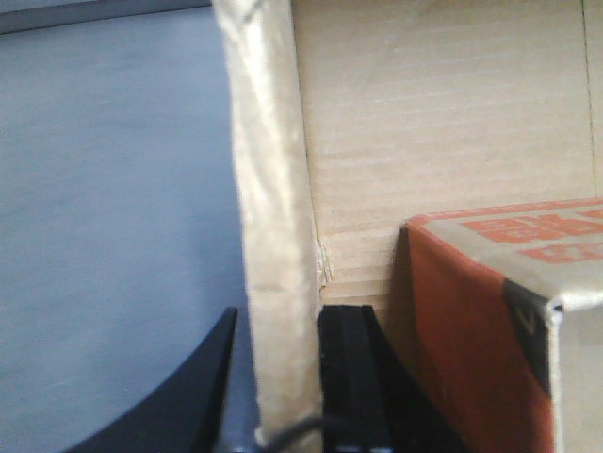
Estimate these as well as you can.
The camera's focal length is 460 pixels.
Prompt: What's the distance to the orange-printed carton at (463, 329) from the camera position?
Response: 14.1 centimeters

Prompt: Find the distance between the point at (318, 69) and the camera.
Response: 24.1 centimeters

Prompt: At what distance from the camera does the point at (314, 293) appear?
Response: 9.6 centimeters

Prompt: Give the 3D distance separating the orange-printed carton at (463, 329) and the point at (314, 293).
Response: 6.8 centimeters

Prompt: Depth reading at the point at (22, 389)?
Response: 41.0 centimeters

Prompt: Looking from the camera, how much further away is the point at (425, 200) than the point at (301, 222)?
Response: 16.5 centimeters

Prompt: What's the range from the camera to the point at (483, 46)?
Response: 24.3 centimeters

